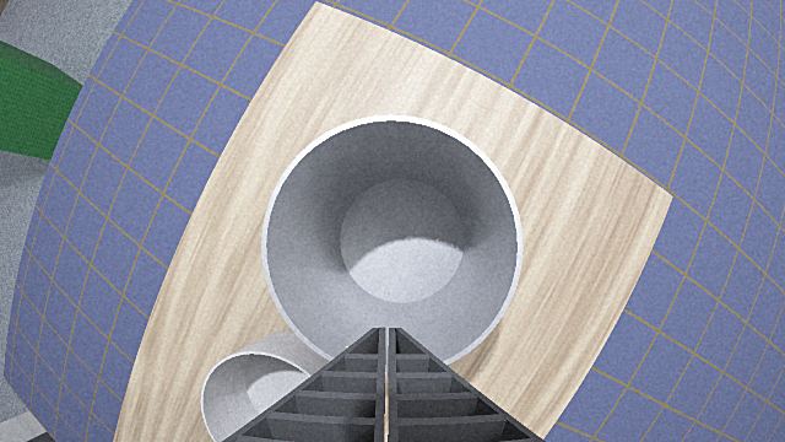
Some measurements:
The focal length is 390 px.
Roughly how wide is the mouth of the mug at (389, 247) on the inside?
85 millimeters.
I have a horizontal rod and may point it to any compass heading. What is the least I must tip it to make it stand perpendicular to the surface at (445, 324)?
3°.
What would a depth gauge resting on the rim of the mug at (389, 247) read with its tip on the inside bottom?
97 millimeters.
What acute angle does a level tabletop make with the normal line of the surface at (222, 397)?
3°.
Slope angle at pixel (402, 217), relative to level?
0°.
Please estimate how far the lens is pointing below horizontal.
86°.
